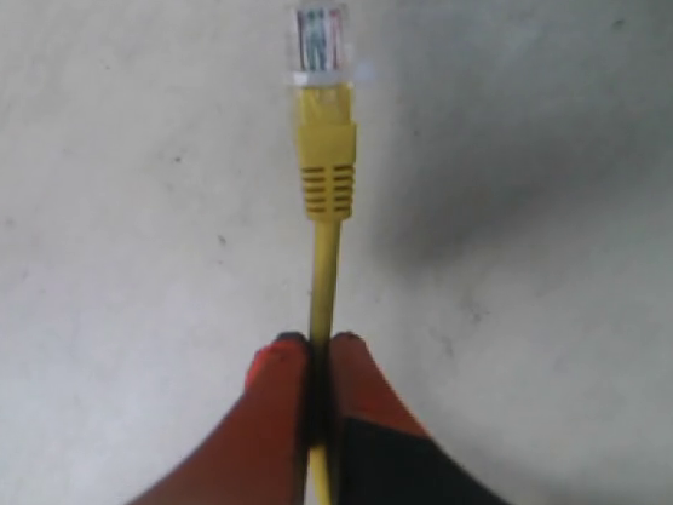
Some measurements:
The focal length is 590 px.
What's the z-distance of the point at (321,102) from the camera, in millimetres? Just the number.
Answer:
102
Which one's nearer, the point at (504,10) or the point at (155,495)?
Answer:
point at (155,495)
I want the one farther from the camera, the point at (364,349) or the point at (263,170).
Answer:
point at (263,170)
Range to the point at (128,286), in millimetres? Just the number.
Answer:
156
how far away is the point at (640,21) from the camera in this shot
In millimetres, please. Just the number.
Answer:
142
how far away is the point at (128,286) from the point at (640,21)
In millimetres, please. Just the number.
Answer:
142
